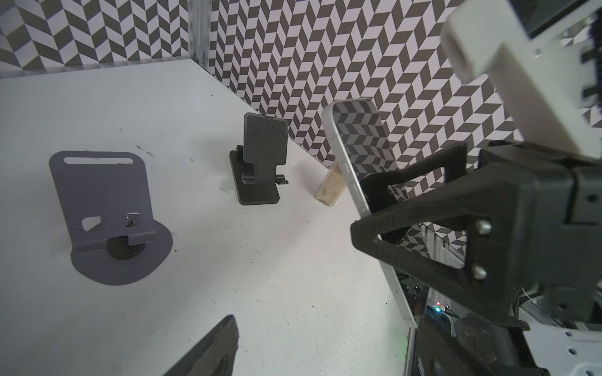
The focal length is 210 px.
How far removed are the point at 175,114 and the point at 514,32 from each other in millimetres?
485

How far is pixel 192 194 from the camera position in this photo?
0.325m

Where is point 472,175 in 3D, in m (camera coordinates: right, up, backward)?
(0.064, 0.013, -0.092)

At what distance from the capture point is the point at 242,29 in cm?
49.8

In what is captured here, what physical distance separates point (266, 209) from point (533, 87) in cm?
34.5

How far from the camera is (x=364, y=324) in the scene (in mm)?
335

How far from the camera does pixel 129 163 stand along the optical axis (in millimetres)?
195

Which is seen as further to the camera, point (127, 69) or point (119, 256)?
point (127, 69)

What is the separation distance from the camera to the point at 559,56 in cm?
9.4

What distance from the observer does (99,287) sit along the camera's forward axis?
0.221m

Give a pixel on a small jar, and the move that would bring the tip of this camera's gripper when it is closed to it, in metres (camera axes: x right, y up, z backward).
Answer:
(329,189), offset (0.011, 0.082, -0.322)

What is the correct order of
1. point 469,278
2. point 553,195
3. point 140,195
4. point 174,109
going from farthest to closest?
point 174,109, point 140,195, point 469,278, point 553,195

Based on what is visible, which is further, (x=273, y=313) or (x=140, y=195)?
(x=273, y=313)

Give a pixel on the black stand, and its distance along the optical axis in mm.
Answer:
[260, 156], 332 mm

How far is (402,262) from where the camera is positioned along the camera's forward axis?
117mm

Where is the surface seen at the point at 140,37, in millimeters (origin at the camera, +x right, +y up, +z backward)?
(-384, 327, -437)

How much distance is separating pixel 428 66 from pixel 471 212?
41.6 cm

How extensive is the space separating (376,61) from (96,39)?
1.707 feet

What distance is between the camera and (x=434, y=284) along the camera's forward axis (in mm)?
110
